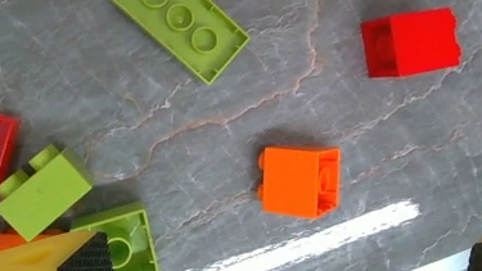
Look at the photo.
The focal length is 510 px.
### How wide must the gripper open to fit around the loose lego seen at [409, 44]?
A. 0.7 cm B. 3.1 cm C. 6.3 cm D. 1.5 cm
B

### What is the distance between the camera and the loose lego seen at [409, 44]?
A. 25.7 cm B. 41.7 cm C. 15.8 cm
A

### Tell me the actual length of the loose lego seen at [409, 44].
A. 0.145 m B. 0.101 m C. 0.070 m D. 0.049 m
D

